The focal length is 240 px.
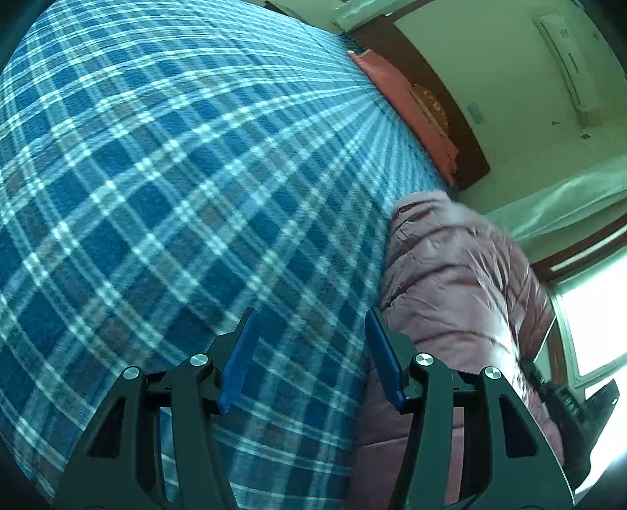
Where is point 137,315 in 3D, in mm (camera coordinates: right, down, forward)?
(-83, 28, 91)

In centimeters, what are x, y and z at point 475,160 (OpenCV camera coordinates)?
(127.6, -75.2, 148.9)

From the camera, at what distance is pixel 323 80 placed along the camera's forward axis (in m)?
0.397

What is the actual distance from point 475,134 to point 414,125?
0.817 m

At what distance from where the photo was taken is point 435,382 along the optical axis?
6.3 centimetres

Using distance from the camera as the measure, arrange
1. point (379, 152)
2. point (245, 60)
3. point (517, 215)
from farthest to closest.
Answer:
point (517, 215)
point (379, 152)
point (245, 60)

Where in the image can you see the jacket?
(451, 283)

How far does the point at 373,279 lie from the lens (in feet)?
0.823

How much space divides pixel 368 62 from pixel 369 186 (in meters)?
1.304

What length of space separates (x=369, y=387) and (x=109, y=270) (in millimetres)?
204

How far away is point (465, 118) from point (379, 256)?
182.3 cm

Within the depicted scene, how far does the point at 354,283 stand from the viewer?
0.733 feet

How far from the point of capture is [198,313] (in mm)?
115

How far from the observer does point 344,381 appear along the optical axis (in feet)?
0.563

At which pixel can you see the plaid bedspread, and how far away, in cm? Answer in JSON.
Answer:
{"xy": [157, 196], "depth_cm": 11.6}

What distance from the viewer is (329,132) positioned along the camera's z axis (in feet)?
1.007

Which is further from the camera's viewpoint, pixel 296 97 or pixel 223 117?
pixel 296 97

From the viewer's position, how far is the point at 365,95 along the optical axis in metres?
0.640

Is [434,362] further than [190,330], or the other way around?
[190,330]
